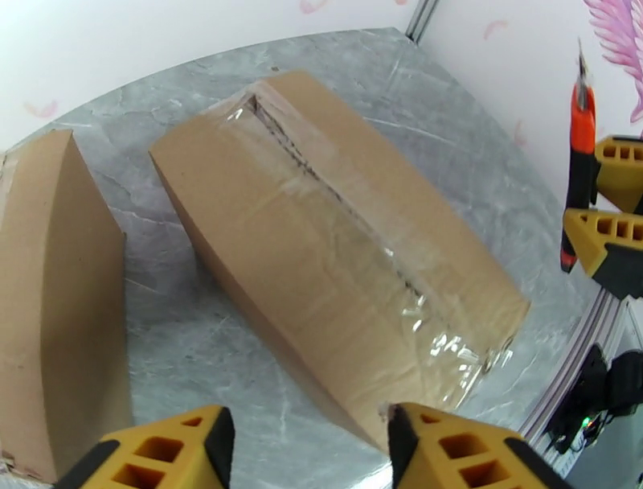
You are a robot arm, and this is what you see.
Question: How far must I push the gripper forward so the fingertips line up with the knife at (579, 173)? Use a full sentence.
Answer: Counting only the direction the gripper points, the knife at (579, 173) is ahead of the jaw tips by 6.6cm.

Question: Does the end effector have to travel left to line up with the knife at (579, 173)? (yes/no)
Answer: No

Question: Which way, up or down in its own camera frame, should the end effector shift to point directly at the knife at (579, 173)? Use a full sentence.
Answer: Going by the hand-eye camera, the hand must shift toward the knife at (579, 173) up.

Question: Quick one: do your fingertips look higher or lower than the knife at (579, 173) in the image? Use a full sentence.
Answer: In the image, the fingertips appear lower than the knife at (579, 173).

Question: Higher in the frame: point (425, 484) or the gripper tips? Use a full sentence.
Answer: The gripper tips are higher in the frame.

